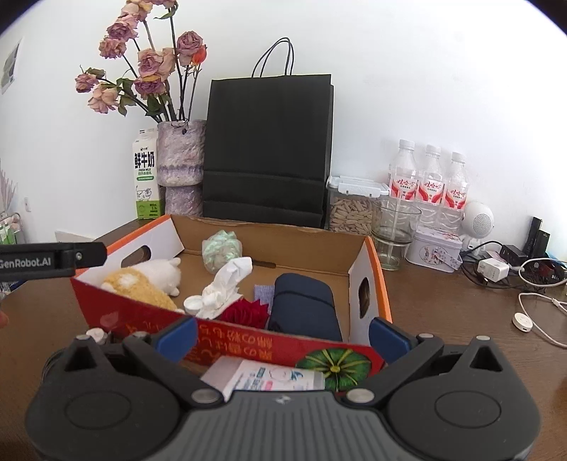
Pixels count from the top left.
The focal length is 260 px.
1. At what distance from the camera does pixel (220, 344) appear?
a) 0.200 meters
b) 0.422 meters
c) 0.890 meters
a
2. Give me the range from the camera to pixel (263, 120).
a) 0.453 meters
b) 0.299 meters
a
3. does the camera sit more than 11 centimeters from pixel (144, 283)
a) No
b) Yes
b
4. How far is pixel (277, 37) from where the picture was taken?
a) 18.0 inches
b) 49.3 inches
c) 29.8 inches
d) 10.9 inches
a
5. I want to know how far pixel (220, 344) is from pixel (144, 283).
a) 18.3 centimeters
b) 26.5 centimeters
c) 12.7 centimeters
c
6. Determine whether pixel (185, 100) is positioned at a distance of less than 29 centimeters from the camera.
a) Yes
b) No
b
